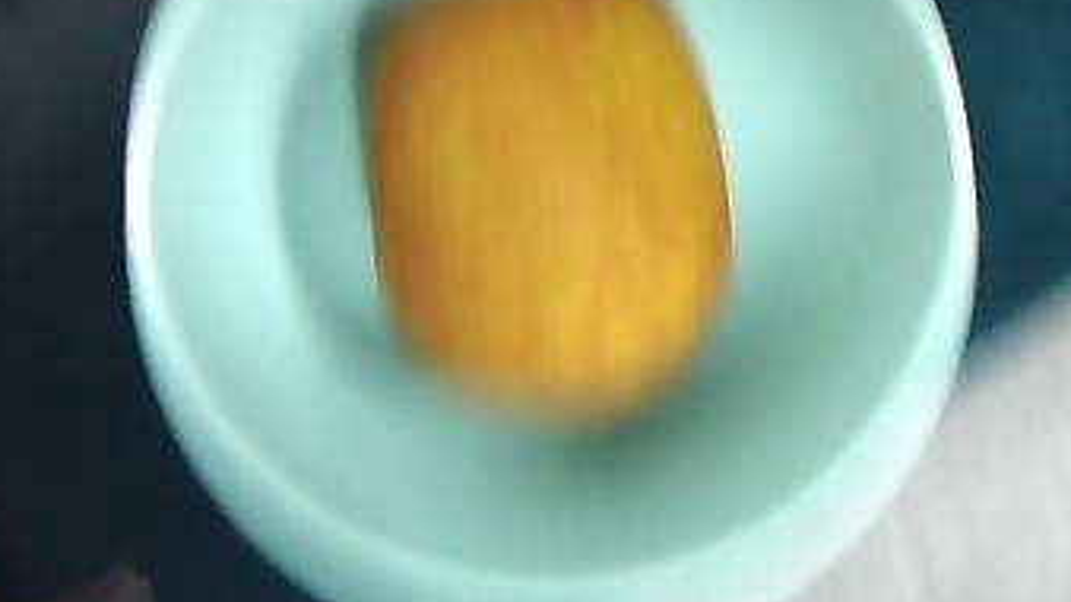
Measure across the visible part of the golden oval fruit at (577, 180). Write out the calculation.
Real span ~ 5.6 cm
Edges: (373, 203), (719, 165)
Span in pixels = sqrt((719 - 373)**2 + (203 - 165)**2) = 348 px
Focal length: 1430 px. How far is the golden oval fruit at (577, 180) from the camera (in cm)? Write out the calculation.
Depth = focal length * real span / span in pixels = 1430 * 5.6 / 348 = 23.0 cm
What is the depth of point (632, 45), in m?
0.230
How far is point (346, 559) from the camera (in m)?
0.217
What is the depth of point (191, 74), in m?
0.219
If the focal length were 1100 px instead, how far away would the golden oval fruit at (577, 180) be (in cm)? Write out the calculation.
Depth = focal length * real span / span in pixels = 1100 * 5.6 / 348 = 17.7 cm
